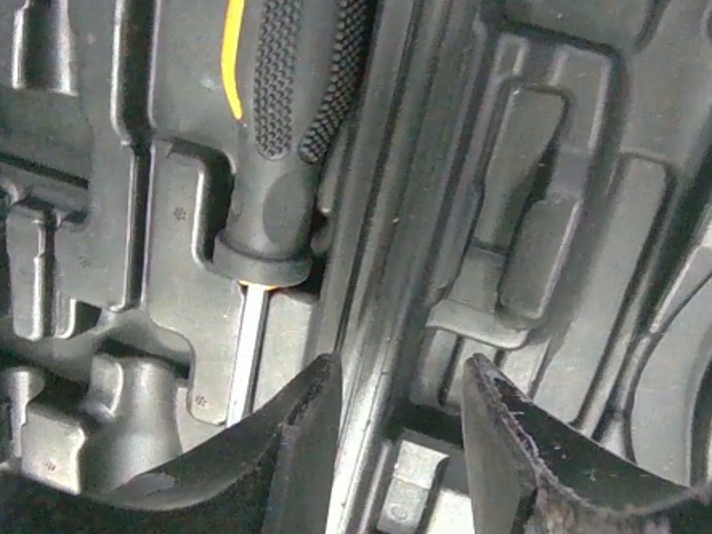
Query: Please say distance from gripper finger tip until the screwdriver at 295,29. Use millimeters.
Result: About 79 millimeters from the screwdriver at 295,29.
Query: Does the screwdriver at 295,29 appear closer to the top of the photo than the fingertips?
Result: Yes.
